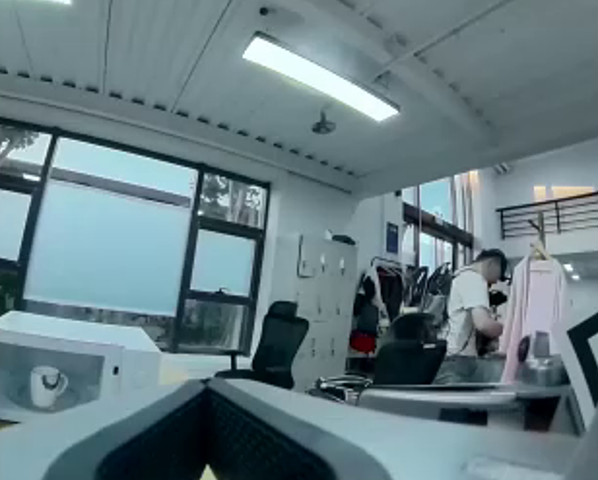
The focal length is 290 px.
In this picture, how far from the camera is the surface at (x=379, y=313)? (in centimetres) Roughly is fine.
390 cm
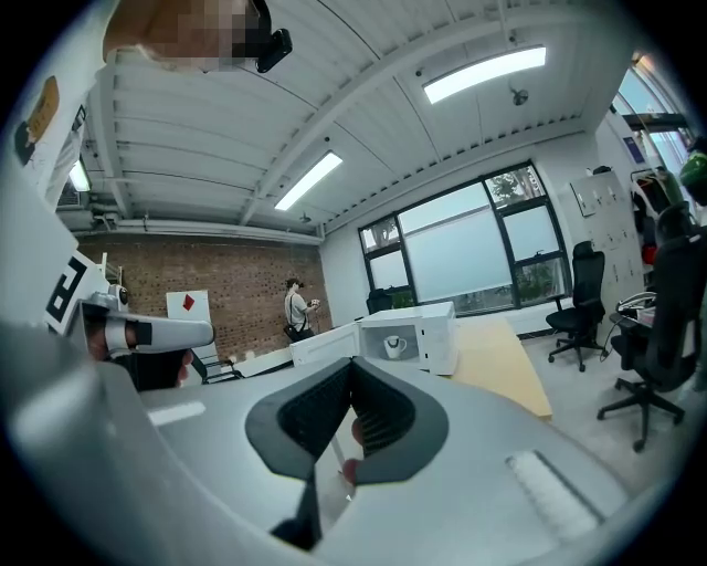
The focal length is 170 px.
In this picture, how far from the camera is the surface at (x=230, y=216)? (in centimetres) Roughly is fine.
253 cm
